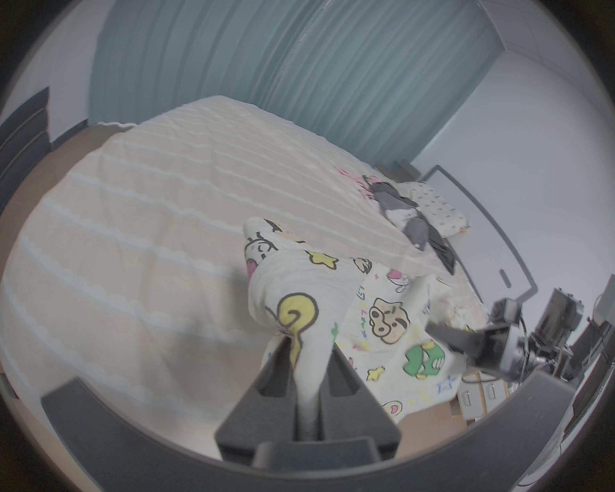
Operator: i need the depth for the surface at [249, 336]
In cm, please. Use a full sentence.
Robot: In this image, the depth of the surface at [249, 336] is roughly 16.2 centimeters.
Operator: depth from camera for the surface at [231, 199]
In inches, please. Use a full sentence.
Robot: Looking through the camera, the surface at [231, 199] is about 11.0 inches away.
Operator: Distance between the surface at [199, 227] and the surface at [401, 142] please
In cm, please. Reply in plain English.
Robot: Straight-line distance, the surface at [199, 227] to the surface at [401, 142]: 205.8 centimeters.
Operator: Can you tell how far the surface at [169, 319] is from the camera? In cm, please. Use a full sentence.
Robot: In camera coordinates, the surface at [169, 319] has a depth of 13.0 centimeters.
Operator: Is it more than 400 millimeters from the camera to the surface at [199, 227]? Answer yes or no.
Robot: No
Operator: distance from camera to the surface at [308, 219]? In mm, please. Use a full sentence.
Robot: Relative to the camera, the surface at [308, 219] sits at a depth of 356 millimeters.
